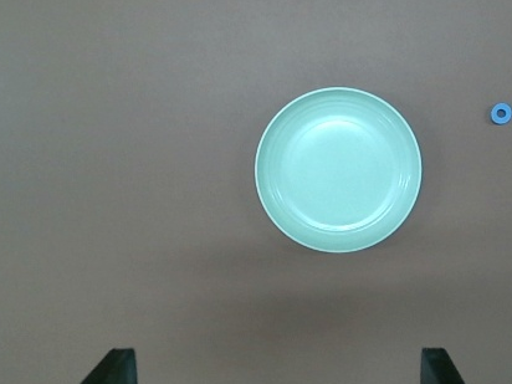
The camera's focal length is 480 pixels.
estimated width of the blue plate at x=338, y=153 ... 19.5 cm
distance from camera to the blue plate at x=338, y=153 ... 58.8 cm
